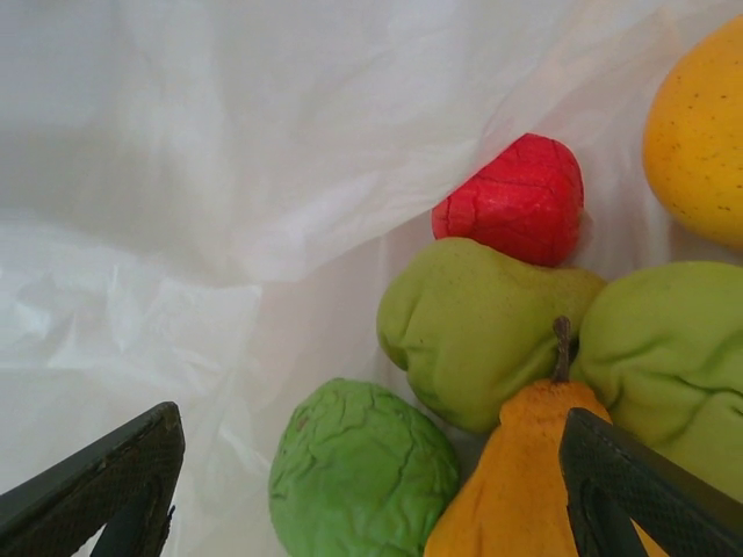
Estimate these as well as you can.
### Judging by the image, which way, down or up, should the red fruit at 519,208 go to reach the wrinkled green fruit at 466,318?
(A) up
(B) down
B

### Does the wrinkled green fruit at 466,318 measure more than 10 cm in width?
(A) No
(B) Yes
A

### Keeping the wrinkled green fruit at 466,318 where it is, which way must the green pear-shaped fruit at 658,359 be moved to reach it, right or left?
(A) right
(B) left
B

